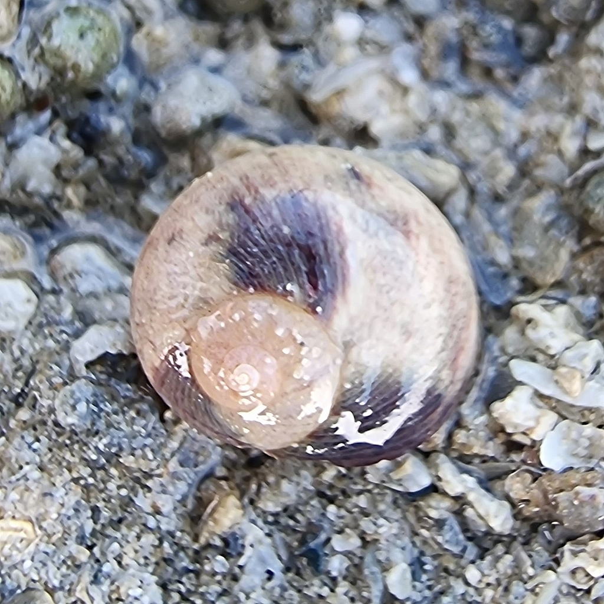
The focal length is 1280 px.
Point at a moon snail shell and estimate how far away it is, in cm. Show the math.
Position in the image: (305, 307)
Endpoints: (139, 259), (475, 358)
Apparent size = √((475 - 139)² + (358 - 259)²) = 350 px
True size ≈ 1.2 cm
Depth = focal length × true size / apparent size = 1280 × 1.2 / 350 = 4.4 cm
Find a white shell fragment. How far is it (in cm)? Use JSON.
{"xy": [473, 495], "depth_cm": 4.8}
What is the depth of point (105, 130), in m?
0.052
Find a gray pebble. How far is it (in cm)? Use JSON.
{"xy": [543, 238], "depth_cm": 5.1}
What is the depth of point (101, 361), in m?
0.050
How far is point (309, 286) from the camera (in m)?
0.044
